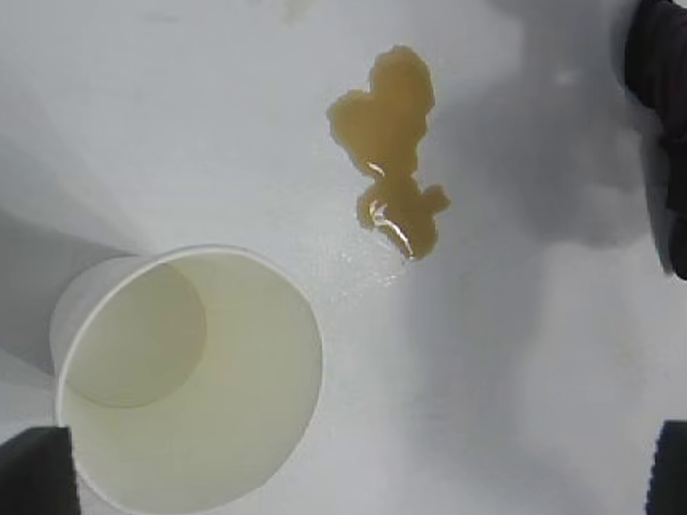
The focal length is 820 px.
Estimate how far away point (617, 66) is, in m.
0.349
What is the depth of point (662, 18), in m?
0.336
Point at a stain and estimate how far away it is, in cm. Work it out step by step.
Location: (378, 125)
Edges: (375, 62), (402, 252)
Apparent size = sqrt((402 - 375)**2 + (252 - 62)**2) = 192 px
Physical size ~ 6.9 cm
Depth = focal length * physical size / apparent size = 820 * 6.9 / 192 = 29.5 cm
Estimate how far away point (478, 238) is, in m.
0.326
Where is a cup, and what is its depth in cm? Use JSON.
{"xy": [187, 349], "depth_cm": 27.0}
